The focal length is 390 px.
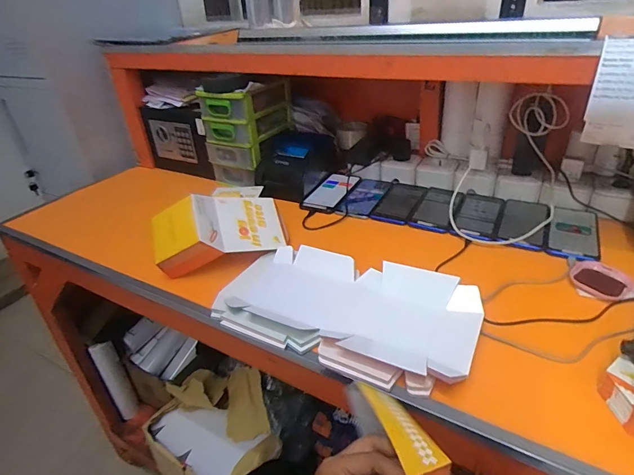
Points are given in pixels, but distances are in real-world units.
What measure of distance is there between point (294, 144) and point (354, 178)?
0.16 metres

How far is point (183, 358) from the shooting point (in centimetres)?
121.8

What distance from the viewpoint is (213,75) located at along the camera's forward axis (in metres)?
0.90

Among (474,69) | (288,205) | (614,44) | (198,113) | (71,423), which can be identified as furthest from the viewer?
(71,423)

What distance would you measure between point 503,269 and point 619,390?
243 millimetres

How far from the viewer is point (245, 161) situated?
36.08 inches

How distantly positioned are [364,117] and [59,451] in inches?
59.75

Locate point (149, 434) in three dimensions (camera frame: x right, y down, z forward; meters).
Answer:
(-0.441, 0.519, 1.038)

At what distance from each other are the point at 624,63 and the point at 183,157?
903mm

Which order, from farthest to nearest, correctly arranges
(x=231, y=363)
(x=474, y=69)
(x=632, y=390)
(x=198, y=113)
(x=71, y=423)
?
(x=71, y=423)
(x=231, y=363)
(x=198, y=113)
(x=474, y=69)
(x=632, y=390)

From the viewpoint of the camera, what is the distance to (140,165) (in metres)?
1.11

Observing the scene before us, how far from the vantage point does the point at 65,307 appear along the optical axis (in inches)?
41.04

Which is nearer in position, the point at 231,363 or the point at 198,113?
the point at 198,113

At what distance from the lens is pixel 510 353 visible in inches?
18.42

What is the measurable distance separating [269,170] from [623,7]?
72.8 centimetres

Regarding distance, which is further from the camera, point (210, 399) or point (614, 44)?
point (210, 399)

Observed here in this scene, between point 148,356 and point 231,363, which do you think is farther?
point 148,356

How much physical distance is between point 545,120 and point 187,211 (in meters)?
0.67

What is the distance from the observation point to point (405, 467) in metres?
0.31

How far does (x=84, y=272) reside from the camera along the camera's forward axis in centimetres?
80.1

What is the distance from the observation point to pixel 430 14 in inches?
33.82

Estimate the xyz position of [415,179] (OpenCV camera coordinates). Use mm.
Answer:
(222, -132, 891)

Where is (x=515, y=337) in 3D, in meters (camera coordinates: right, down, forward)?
(0.248, 0.126, 0.493)
